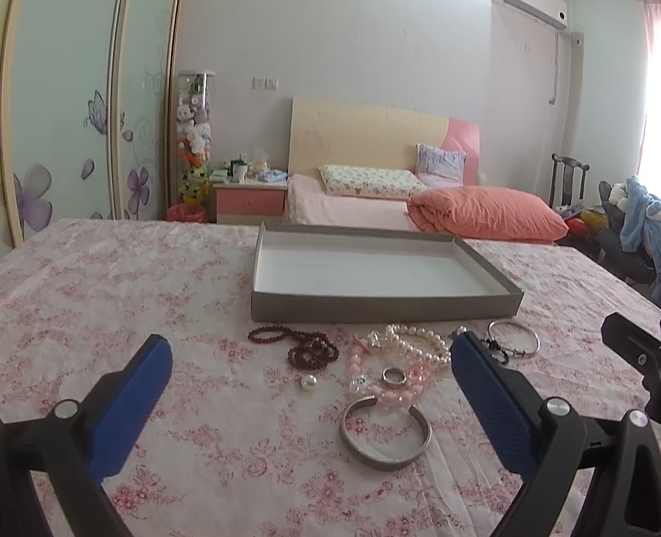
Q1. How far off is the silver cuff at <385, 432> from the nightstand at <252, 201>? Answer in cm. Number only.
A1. 194.3

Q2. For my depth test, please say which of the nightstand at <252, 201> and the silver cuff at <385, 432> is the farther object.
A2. nightstand

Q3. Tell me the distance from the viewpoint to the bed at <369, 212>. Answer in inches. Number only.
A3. 68.1

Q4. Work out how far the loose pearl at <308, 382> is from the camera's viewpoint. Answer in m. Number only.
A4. 0.259

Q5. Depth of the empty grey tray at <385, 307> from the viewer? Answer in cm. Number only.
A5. 33.9

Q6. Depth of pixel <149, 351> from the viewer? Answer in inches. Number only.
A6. 3.6

